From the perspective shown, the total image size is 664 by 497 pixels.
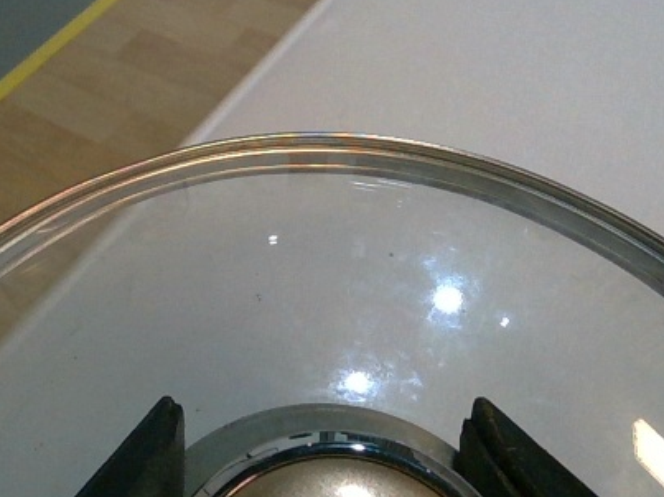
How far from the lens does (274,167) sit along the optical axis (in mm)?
181

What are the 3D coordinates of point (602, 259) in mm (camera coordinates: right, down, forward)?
(70, 3, 179)

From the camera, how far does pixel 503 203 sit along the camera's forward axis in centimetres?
18.0

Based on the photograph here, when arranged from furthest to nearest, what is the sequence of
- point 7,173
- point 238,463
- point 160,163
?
point 7,173 > point 160,163 > point 238,463

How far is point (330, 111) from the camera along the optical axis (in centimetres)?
38.8

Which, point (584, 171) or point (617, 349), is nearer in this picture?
point (617, 349)

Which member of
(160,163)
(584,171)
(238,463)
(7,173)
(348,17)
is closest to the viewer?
(238,463)

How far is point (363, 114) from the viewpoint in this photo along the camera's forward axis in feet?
1.267

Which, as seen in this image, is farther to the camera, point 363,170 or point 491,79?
point 491,79

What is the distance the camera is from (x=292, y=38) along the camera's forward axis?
1.404 ft

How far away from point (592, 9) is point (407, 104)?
0.148 metres

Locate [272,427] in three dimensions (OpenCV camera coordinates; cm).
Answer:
(-0.8, 2.3, 8.3)

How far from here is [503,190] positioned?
17.9 cm

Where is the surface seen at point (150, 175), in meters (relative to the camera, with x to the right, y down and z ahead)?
(-0.048, -0.020, 0.173)

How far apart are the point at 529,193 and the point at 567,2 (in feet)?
1.058

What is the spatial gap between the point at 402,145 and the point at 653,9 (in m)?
0.341

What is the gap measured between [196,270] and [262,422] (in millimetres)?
108

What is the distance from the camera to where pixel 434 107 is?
1.278 ft

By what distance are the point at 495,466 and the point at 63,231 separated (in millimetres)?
125

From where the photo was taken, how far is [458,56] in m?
0.416

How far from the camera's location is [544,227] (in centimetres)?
18.4

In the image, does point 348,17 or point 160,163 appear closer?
point 160,163

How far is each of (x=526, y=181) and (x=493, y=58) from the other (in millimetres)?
261
